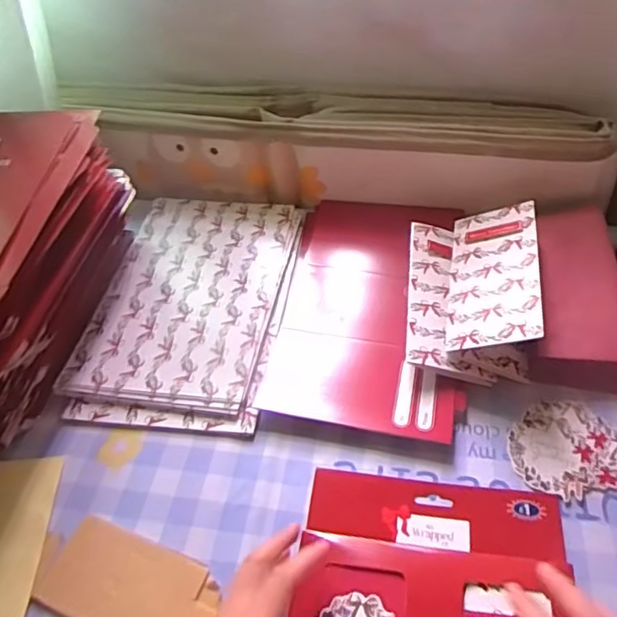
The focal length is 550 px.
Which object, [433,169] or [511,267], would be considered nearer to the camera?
[511,267]

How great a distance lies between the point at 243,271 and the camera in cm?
59.6

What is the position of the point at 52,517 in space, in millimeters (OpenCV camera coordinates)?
(-194, 156, 467)

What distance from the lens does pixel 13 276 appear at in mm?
440

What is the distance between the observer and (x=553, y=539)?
421 mm

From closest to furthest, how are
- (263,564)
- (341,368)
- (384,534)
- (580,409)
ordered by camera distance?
(263,564)
(384,534)
(580,409)
(341,368)

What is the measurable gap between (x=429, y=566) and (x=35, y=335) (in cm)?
34.9

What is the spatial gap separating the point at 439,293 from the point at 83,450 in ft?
1.13

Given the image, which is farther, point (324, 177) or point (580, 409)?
point (324, 177)

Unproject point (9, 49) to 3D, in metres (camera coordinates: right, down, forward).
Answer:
(-0.307, -0.270, 0.562)

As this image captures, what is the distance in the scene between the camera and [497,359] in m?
0.49

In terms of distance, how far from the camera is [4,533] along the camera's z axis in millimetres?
461

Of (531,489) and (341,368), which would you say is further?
(341,368)

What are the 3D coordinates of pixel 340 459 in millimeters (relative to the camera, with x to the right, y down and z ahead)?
(29, 122, 477)

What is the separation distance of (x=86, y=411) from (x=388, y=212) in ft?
1.26

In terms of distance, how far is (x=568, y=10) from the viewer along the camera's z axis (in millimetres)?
792

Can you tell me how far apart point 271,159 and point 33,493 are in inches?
15.47

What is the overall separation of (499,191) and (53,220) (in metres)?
0.46

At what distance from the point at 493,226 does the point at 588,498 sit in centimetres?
26.1

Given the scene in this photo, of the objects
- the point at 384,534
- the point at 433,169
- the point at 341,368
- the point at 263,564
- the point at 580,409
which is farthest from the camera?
the point at 433,169

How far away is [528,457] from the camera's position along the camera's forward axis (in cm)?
45.9

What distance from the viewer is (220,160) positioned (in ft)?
2.11

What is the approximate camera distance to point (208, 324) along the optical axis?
55.8 cm
